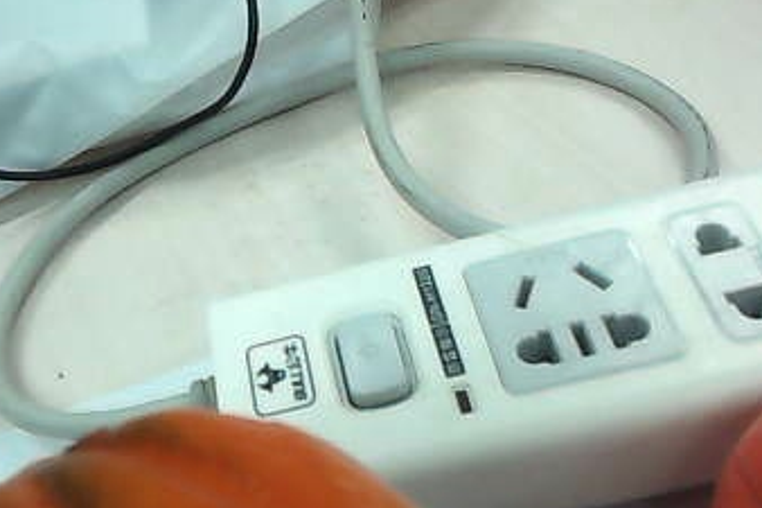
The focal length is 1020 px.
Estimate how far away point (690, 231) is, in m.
0.21
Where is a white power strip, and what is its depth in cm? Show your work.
Location: (571, 364)
Edge pixels: (583, 213), (651, 494)
Span in pixels = √((651 - 583)² + (494 - 213)²) = 289 px
Physical span ≈ 5.8 cm
Distance from the camera = focal length · physical span / span in pixels = 1020 · 5.8 / 289 = 20.5 cm
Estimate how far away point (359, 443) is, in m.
0.19
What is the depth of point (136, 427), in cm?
9.9
